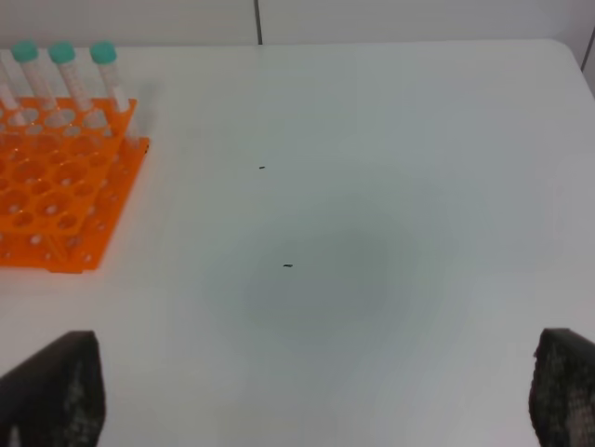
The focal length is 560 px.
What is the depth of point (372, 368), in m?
0.41
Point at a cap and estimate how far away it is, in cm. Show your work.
Pixel: (102, 50)
Edges: (90, 52), (115, 52)
Size in the image = 115 - 90 = 25 px
Actual size ≈ 2.1 cm
Depth = focal length * actual size / size in the image = 560 * 2.1 / 25 = 47.0 cm
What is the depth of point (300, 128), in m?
0.59
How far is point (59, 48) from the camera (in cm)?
49.4
